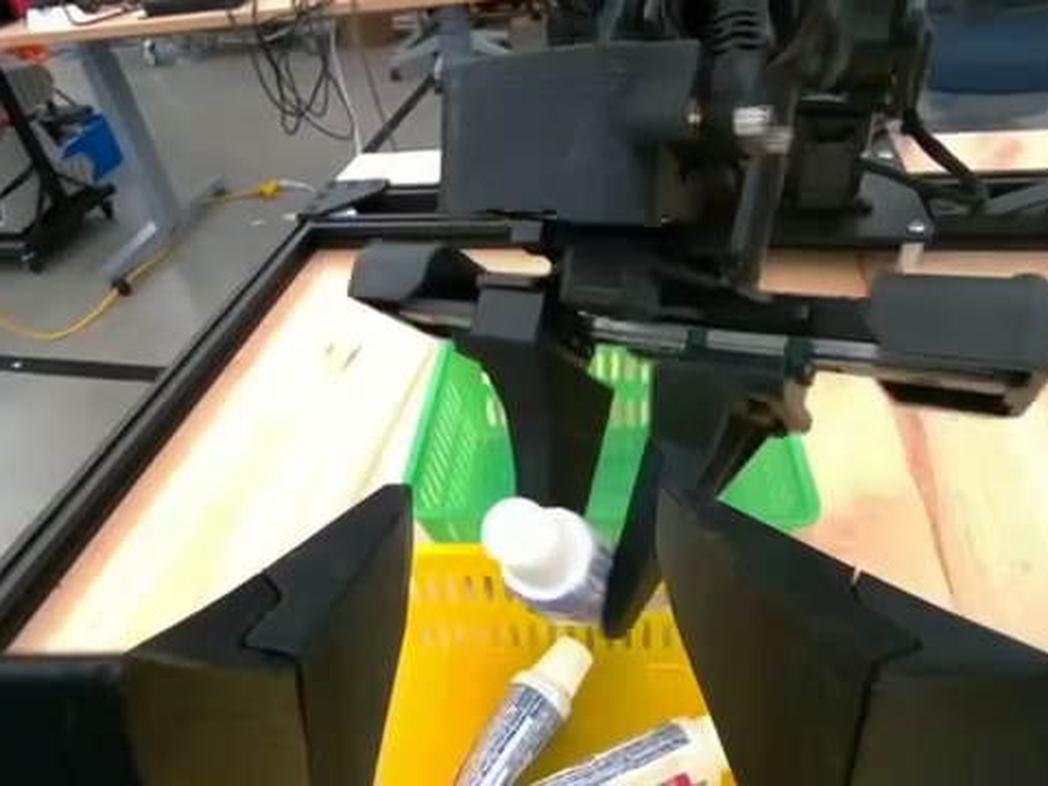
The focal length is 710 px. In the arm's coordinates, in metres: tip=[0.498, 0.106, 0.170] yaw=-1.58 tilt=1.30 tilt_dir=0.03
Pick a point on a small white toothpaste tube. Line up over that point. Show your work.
Small white toothpaste tube: at (529, 717)
Where the gripper would land: below the image
Offset right in the image ≈ -0.011 m
Offset up in the image ≈ 0.049 m
Image right, in the arm's axes = (cos(yaw), sin(yaw)) = (cos(-1.58), sin(-1.58)) = (-0.009, -1.000)
Image up, in the arm's axes = (-sin(yaw), cos(yaw)) = (1.000, -0.009)
Move = offset right * image right + offset up * image up = -0.011 * (-0.009, -1.000) + 0.049 * (1.000, -0.009) = (0.049, 0.011) m
Target = tip + move = (0.498, 0.106) + (0.049, 0.011) = (0.547, 0.117) m
Length of the move = sqrt(0.049^2 + 0.011^2) = 0.050 m
Lined up before moving (within 0.02 m)? 0.050 >= 0.02, so no
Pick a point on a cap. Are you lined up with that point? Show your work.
Cap: at (564, 667)
Where the gripper would land: below the image
Offset right in the image ≈ 0.002 m
Offset up in the image ≈ 0.067 m
Image right, in the arm's axes = (cos(yaw), sin(yaw)) = (cos(-1.58), sin(-1.58)) = (-0.009, -1.000)
Image up, in the arm's axes = (-sin(yaw), cos(yaw)) = (1.000, -0.009)
Move = offset right * image right + offset up * image up = 0.002 * (-0.009, -1.000) + 0.067 * (1.000, -0.009) = (0.067, -0.003) m
Target = tip + move = (0.498, 0.106) + (0.067, -0.003) = (0.565, 0.103) m
Length of the move = sqrt(0.067^2 + (-0.003)^2) = 0.067 m
Lined up (within 0.02 m)? 0.067 >= 0.02, so no
